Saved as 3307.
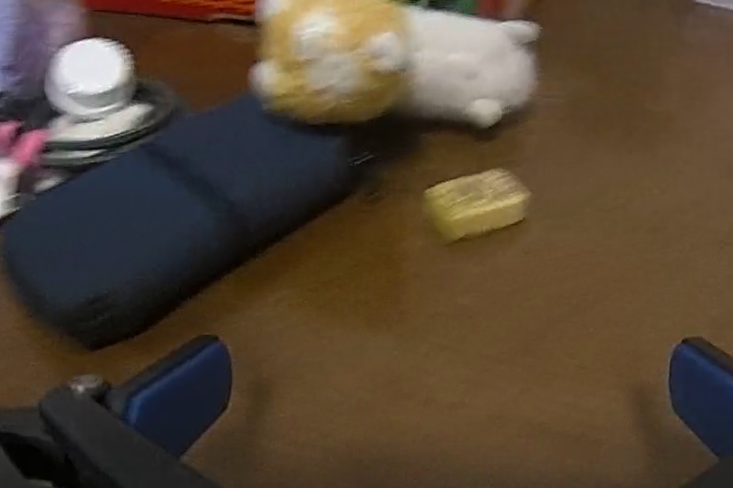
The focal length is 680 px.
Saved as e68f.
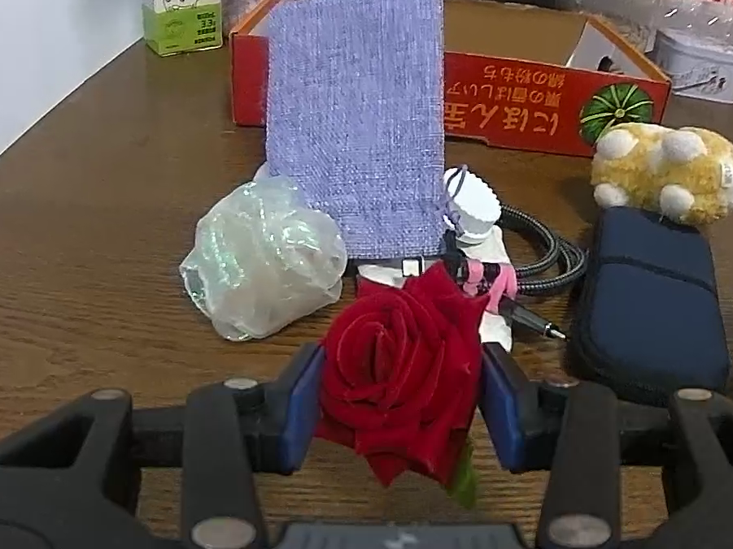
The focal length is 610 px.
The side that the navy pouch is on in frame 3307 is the left.
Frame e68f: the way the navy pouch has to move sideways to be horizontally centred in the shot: left.
